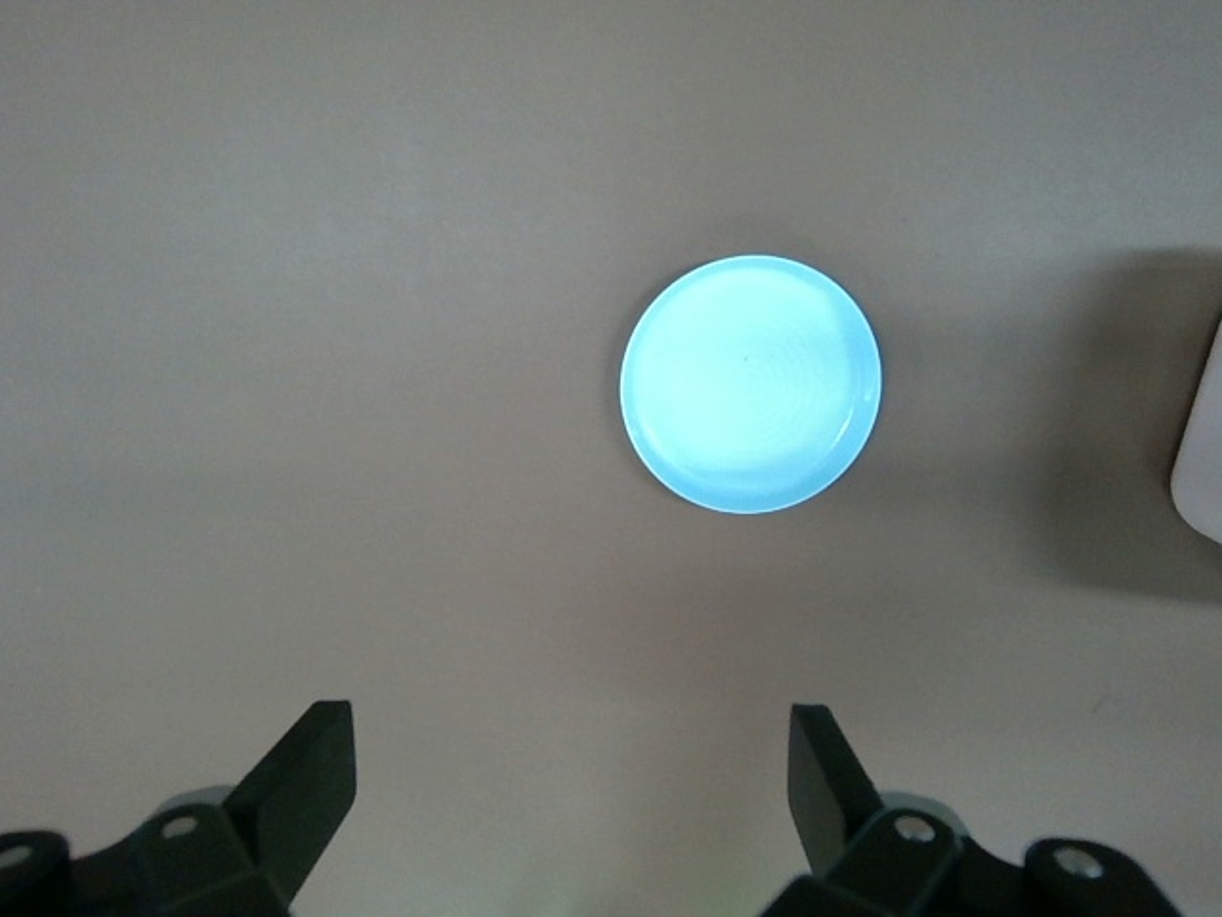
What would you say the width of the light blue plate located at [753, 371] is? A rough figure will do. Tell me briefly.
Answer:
I'd say 18 cm.
